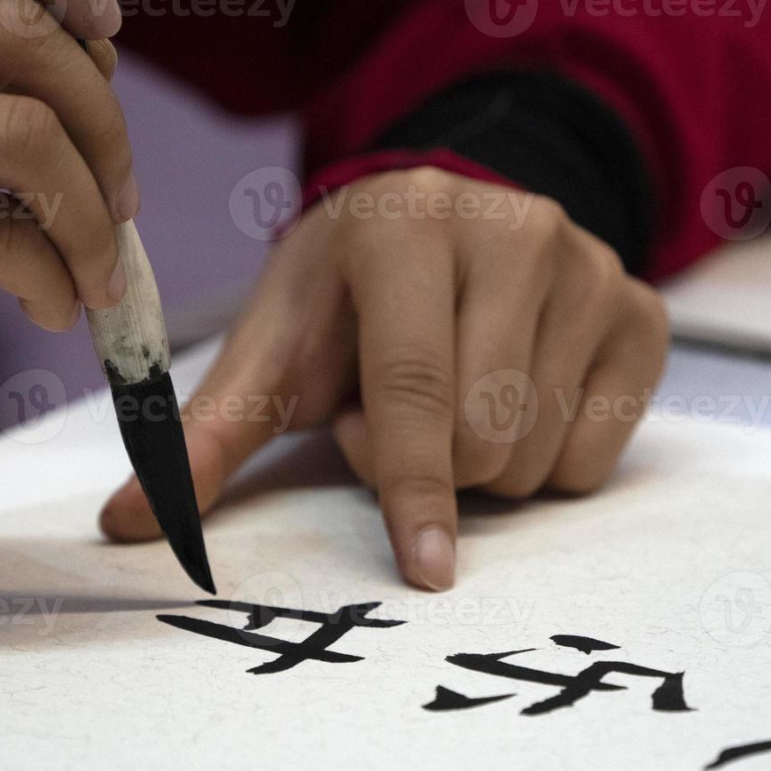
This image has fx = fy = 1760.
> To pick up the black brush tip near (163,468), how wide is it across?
Approx. 1.2 cm.
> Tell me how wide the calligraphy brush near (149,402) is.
Approx. 1.3 cm.
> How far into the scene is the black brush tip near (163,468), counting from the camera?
Approx. 38.0 cm.
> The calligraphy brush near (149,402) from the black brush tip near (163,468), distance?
Approx. 1.6 cm.
